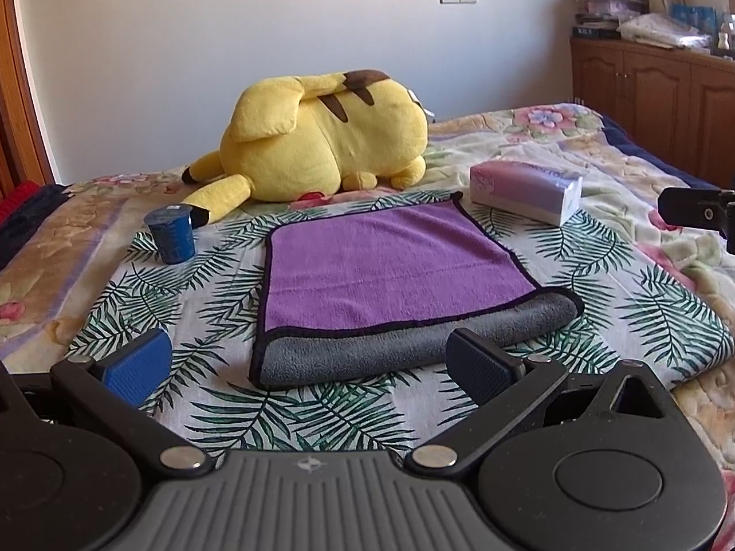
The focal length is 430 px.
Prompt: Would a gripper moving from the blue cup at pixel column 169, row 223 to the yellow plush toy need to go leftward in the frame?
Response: no

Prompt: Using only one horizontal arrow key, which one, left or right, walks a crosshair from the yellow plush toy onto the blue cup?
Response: left

